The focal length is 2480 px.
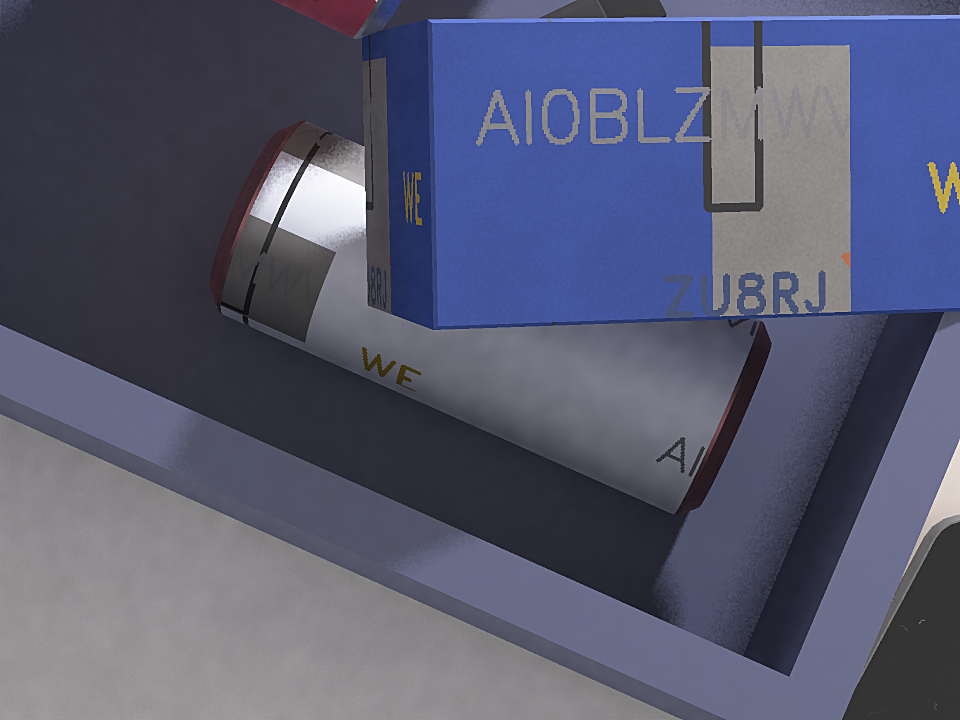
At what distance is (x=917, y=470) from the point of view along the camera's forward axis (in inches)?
20.82

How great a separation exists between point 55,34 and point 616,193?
211mm

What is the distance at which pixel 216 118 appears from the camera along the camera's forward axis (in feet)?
2.161

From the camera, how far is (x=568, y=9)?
649mm

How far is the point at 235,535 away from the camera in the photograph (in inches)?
25.53

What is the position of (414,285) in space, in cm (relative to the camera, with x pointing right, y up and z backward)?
(-1.4, 1.6, -52.6)

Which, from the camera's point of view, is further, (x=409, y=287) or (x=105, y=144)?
(x=105, y=144)

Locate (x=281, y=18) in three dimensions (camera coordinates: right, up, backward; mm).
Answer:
(-53, 91, -663)

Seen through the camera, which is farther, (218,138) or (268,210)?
(218,138)

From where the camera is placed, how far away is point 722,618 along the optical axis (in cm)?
64.1

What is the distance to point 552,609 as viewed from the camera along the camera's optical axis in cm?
52.4

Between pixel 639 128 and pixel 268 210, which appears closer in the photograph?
pixel 639 128

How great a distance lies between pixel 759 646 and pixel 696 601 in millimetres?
36

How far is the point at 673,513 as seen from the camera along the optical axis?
61.8cm

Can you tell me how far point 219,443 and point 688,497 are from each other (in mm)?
132

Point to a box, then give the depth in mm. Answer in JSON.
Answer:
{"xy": [661, 169], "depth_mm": 515}

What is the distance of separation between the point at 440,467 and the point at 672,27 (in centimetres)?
17.2

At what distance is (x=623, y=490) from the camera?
2.025ft
